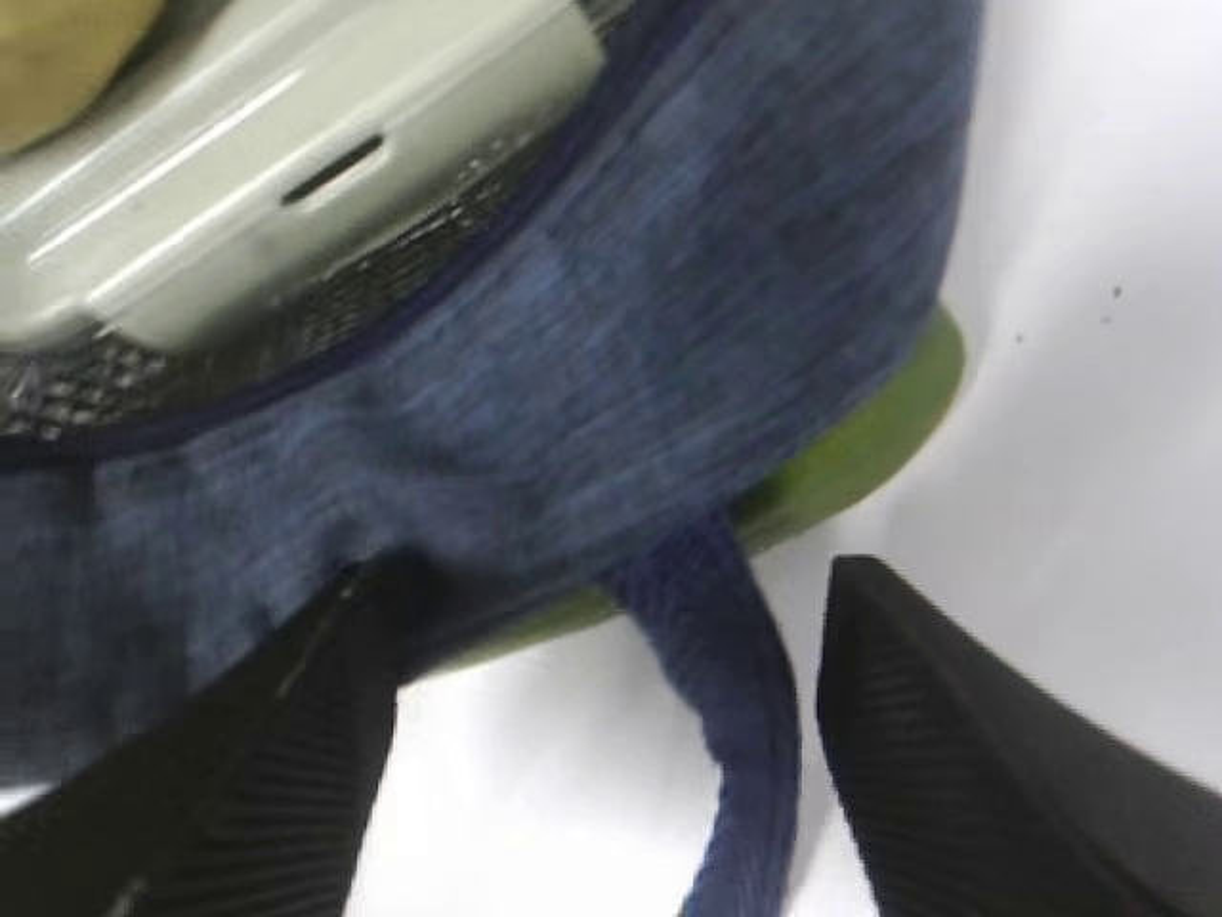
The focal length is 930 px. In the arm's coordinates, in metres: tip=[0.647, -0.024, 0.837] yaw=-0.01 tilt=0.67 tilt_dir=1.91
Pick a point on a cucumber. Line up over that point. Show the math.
Cucumber: at (869, 449)
Where the gripper would land: (639, 618)
Offset right in the picture ≈ 0.036 m
Offset up in the picture ≈ 0.026 m
Picture right, in the arm's axes = (cos(yaw), sin(yaw)) = (cos(-0.01), sin(-0.01)) = (1.000, -0.010)
Picture up, in the arm's axes = (-sin(yaw), cos(yaw)) = (0.010, 1.000)
Move = offset right · picture right + offset up · picture up = 0.036 · (1.000, -0.010) + 0.026 · (0.010, 1.000) = (0.036, 0.026) m
Goal = tip + move = (0.647, -0.024) + (0.036, 0.026) = (0.683, 0.002) m
Distance to move = √(0.036² + 0.026²) = 0.044 m
Lined up before the move (within 0.02 m)? 0.044 ≥ 0.02, so no
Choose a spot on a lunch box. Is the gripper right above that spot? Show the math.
Lunch box: at (308, 155)
Where the gripper would land: (639, 618)
Offset right in the picture ≈ -0.045 m
Offset up in the picture ≈ 0.069 m
Picture right, in the arm's axes = (cos(yaw), sin(yaw)) = (cos(-0.01), sin(-0.01)) = (1.000, -0.010)
Picture up, in the arm's axes = (-sin(yaw), cos(yaw)) = (0.010, 1.000)
Move = offset right · picture right + offset up · picture up = -0.045 · (1.000, -0.010) + 0.069 · (0.010, 1.000) = (-0.044, 0.069) m
Goal = tip + move = (0.647, -0.024) + (-0.044, 0.069) = (0.603, 0.045) m
Distance to move = √((-0.044)² + 0.069²) = 0.082 m
Lined up (within 0.02 m)? 0.082 ≥ 0.02, so no
